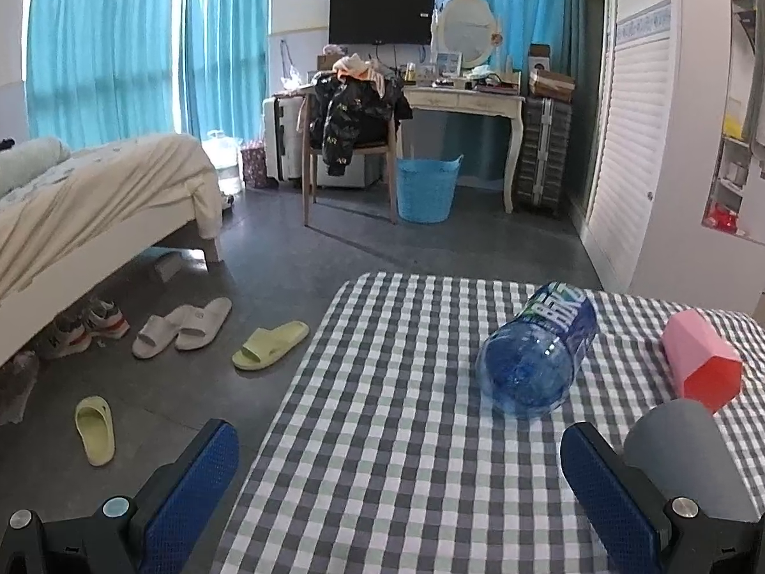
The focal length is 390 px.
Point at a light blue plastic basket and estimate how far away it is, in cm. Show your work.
Location: (426, 188)
Edges: (397, 191), (455, 189)
Size in pixels = √((455 - 397)² + (191 - 189)²) = 58 px
Actual size ≈ 30.2 cm
Depth = focal length × actual size / size in pixels = 390 × 30.2 / 58 = 203.1 cm
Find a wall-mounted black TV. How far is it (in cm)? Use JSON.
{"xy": [382, 15], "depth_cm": 208.4}
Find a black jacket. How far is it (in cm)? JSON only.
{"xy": [348, 124], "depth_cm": 153.1}
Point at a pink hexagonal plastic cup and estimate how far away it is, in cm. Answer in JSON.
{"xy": [700, 356], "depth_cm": 25.6}
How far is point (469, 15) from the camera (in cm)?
194.3
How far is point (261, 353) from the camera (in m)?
1.08
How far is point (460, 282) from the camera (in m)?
0.44
